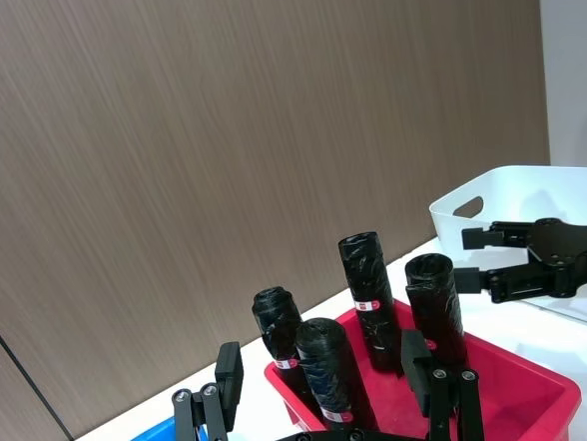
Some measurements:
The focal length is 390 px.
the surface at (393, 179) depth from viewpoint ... 66.9 cm
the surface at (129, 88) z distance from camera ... 47.6 cm
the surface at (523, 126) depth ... 78.3 cm
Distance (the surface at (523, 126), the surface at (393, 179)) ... 34.2 cm
